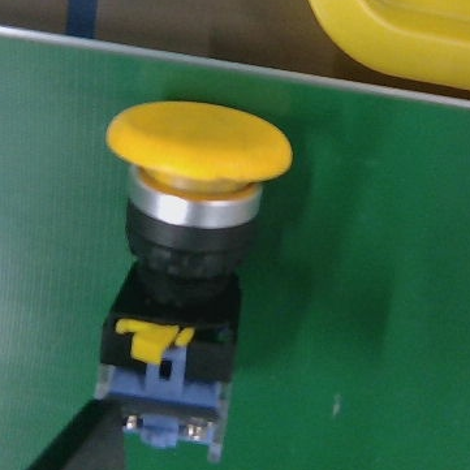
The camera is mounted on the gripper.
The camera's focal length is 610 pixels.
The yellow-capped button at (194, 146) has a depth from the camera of 13 cm.
